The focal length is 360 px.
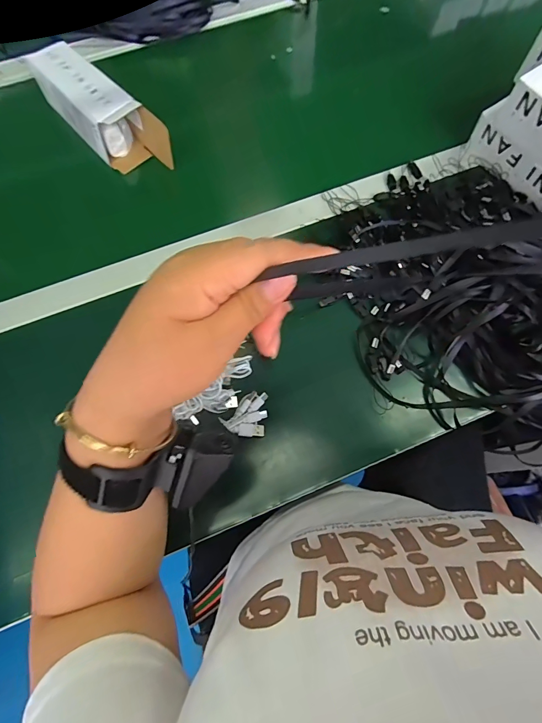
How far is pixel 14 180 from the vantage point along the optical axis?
32.74 inches

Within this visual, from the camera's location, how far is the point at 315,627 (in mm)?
181

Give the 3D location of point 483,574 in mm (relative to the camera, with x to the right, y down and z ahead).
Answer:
(116, 116, 199)

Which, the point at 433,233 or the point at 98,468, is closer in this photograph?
the point at 98,468

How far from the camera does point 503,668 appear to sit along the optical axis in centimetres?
15.9

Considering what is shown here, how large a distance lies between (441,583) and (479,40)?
1.115 m

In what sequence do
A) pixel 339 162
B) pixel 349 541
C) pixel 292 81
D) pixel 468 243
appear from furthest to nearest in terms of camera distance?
pixel 339 162 → pixel 292 81 → pixel 468 243 → pixel 349 541

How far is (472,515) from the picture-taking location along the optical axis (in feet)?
0.796

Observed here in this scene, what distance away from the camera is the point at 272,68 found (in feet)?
2.927

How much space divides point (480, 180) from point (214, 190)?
0.832 meters

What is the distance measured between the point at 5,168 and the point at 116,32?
1.356ft

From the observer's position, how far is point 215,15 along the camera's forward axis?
622mm

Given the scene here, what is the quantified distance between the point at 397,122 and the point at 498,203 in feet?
2.163

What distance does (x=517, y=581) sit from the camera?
0.633 ft

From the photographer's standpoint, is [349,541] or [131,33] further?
[131,33]

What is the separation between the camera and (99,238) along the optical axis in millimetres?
1050

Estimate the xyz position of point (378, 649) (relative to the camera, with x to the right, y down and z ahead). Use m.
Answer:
(0.050, 0.134, 0.170)

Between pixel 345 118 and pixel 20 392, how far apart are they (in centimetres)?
98.8

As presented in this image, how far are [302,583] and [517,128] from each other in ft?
1.730

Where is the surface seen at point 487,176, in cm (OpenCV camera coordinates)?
(28.5, -24.3, 48.0)

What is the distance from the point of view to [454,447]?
57.0cm

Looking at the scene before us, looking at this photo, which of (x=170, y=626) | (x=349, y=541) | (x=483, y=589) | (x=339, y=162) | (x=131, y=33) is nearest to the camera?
(x=483, y=589)

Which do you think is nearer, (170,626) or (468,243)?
(170,626)
